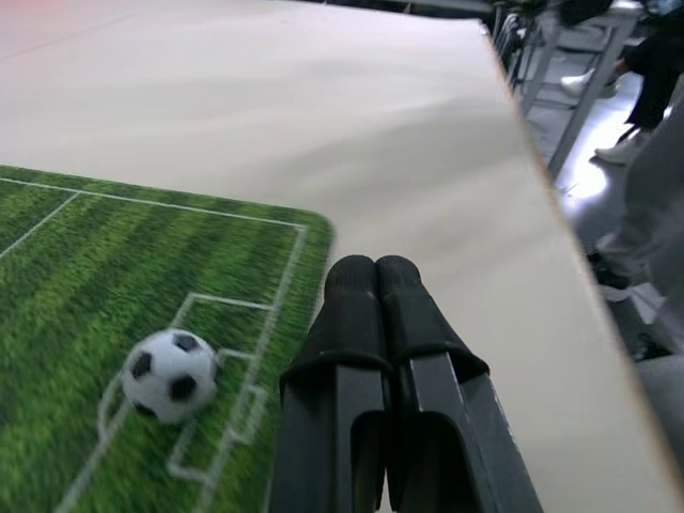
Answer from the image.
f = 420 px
What gripper opening do I need for the ball? Tell me briefly.
Around 0.025 metres across.
distance camera the ball
Tell me briefly.
Looks like 0.107 metres.
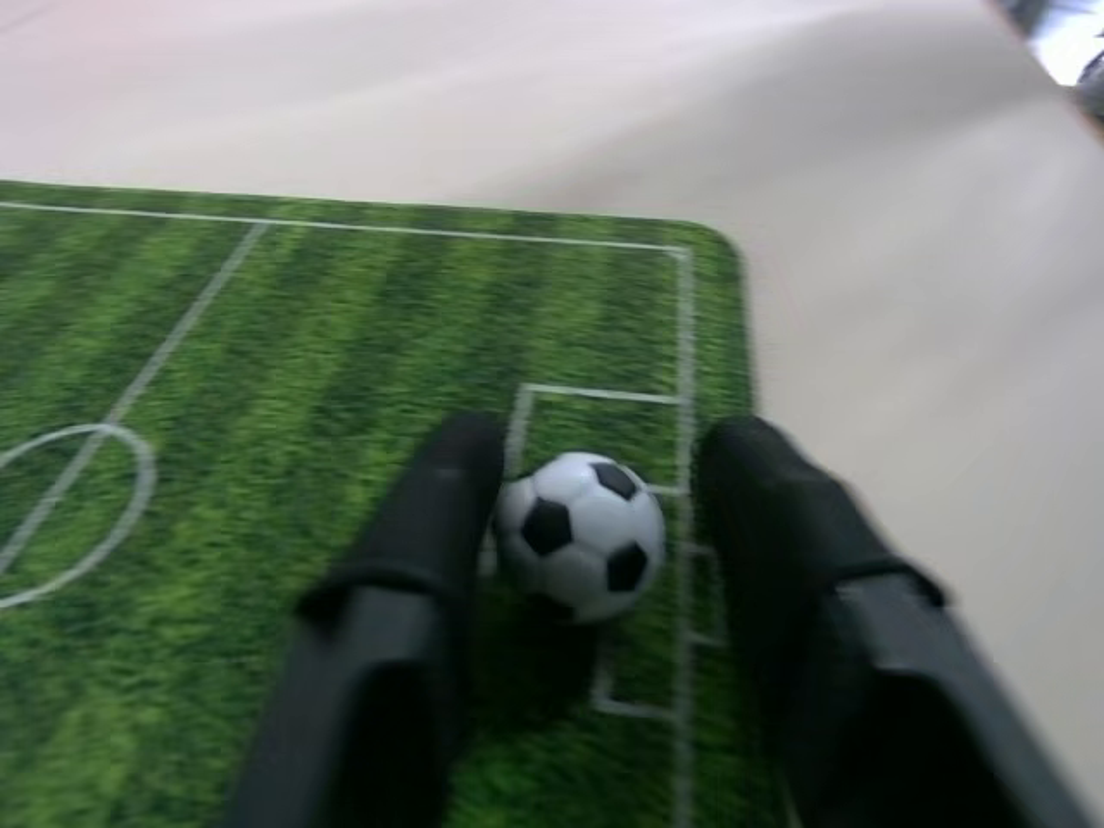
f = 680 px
What gripper opening do I need for the soccer ball? Tell me briefly.
Around 0.027 metres across.
distance camera the soccer ball
Tell me briefly.
Looks like 0.100 metres.
